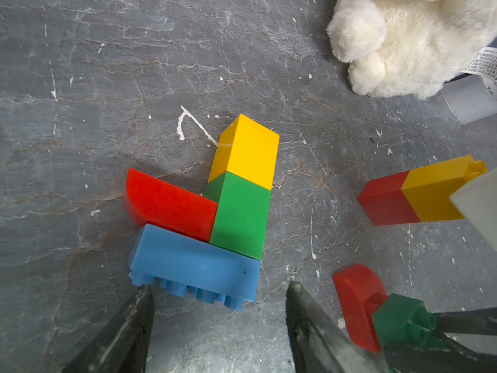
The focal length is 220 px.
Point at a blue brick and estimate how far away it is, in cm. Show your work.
Location: (197, 268)
Endpoints: (131, 252), (257, 283)
Span in the image = √((257 - 131)² + (283 - 252)²) = 130 px
Real span ≈ 6.5 cm
Distance from the camera = focal length · real span / span in the image = 220 · 6.5 / 130 = 11.0 cm
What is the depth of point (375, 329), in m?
0.157
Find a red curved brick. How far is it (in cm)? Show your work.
Location: (158, 203)
Endpoints: (126, 193), (212, 227)
Span in the image = √((212 - 126)² + (227 - 193)²) = 92 px
Real span ≈ 4.4 cm
Distance from the camera = focal length · real span / span in the image = 220 · 4.4 / 92 = 10.5 cm
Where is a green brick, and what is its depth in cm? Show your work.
Location: (238, 231)
Endpoints: (229, 250), (240, 177)
Span in the image = √((240 - 229)² + (250 - 177)²) = 74 px
Real span ≈ 3.8 cm
Distance from the camera = focal length · real span / span in the image = 220 · 3.8 / 74 = 11.3 cm
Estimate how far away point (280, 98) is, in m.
0.206
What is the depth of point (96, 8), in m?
0.152
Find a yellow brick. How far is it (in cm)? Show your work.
Location: (245, 156)
Endpoints: (241, 177), (250, 119)
Span in the image = √((250 - 241)² + (177 - 119)²) = 59 px
Real span ≈ 3.7 cm
Distance from the camera = focal length · real span / span in the image = 220 · 3.7 / 59 = 13.8 cm
